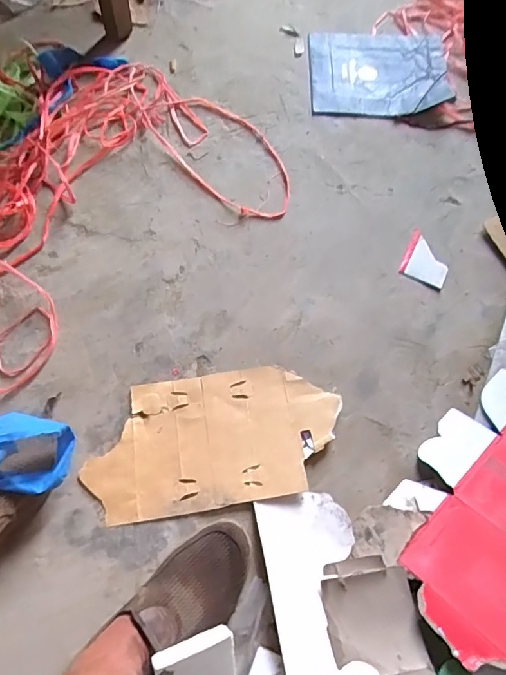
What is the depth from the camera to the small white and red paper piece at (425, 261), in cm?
82.6
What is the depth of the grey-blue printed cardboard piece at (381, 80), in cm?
101.4
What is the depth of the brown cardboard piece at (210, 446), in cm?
65.6
